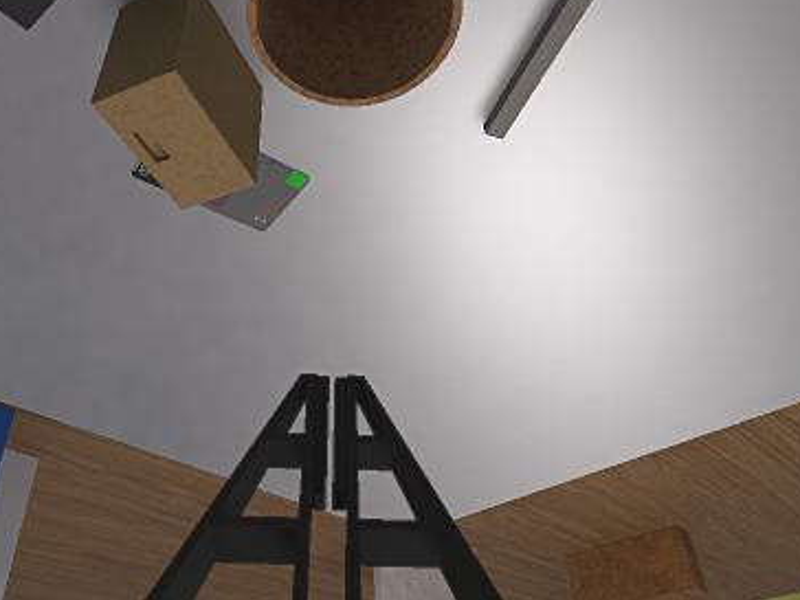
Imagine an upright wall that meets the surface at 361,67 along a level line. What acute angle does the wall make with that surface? 3°
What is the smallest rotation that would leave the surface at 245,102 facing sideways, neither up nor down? 0°
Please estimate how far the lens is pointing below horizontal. 37°
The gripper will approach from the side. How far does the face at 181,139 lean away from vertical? 90°
